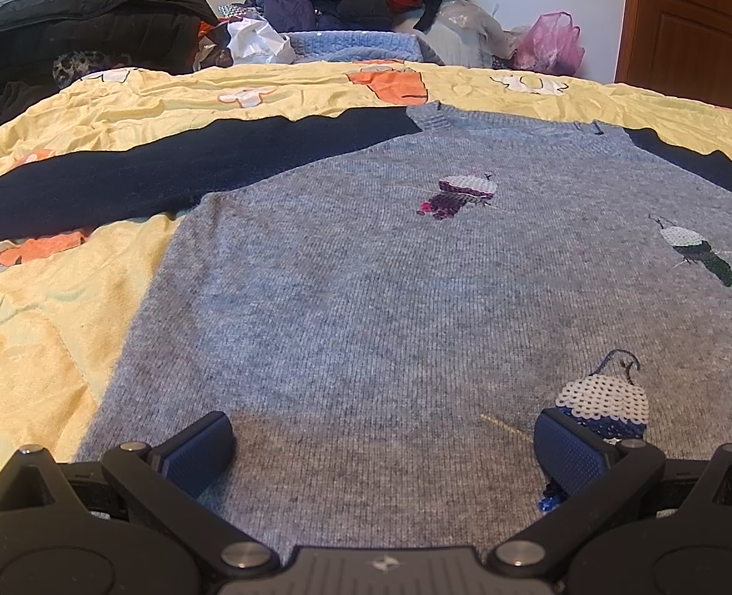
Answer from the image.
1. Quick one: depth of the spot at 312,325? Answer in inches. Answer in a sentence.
From the viewpoint of this photo, the spot at 312,325 is 7.2 in away.
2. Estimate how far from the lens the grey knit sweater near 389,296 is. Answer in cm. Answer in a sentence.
The grey knit sweater near 389,296 sits 19.5 cm from the camera.
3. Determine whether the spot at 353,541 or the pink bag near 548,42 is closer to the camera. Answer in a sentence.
Between the spot at 353,541 and the pink bag near 548,42, the one more in the foreground is the spot at 353,541.
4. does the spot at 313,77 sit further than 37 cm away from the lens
yep
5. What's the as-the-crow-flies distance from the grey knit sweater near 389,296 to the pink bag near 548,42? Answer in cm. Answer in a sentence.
The direct distance between the grey knit sweater near 389,296 and the pink bag near 548,42 works out to 196.5 cm.
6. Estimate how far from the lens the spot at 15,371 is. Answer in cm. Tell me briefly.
The depth of the spot at 15,371 is 16.1 cm.
